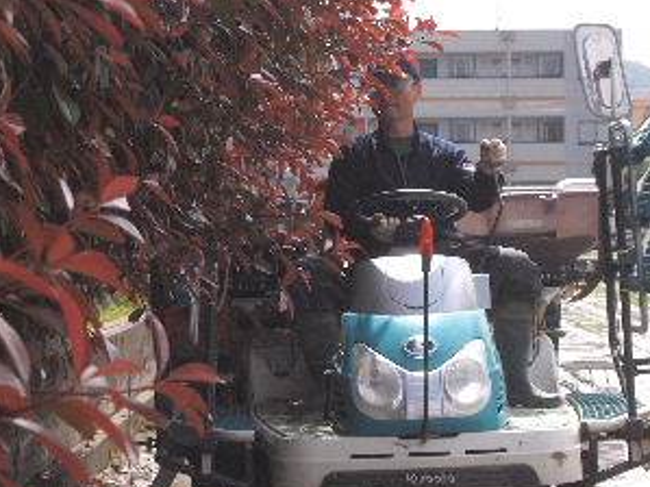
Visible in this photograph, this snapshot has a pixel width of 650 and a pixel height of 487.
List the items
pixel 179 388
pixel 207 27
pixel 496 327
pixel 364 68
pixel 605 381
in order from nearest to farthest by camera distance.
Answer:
pixel 179 388 → pixel 207 27 → pixel 364 68 → pixel 496 327 → pixel 605 381

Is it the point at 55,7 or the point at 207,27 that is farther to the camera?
the point at 207,27

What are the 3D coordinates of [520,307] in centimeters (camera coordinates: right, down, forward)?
(99, 32, 810)

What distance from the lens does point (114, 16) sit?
4.08 metres

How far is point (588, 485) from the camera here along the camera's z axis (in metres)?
7.54

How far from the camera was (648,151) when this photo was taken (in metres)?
8.07

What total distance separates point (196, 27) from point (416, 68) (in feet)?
9.67

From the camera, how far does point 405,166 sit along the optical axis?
856 centimetres

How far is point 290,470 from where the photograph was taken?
7.09 m

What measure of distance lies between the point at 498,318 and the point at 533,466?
118 centimetres

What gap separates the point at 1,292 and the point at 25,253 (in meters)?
0.09

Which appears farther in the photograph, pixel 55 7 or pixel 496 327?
pixel 496 327

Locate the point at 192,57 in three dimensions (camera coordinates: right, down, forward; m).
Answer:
(-0.41, -0.58, 5.00)

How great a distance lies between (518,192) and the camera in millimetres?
9051

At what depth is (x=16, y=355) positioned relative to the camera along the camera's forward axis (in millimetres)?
2599

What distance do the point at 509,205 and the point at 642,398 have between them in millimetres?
1387

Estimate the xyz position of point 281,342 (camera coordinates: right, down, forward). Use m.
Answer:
(-0.23, 0.52, 8.43)

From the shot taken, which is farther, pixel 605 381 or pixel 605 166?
pixel 605 381

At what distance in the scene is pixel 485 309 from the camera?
792 cm

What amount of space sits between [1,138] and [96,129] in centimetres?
86

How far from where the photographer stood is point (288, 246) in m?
6.31

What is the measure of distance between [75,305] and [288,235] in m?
3.46

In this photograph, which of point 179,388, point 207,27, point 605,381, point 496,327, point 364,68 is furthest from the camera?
point 605,381
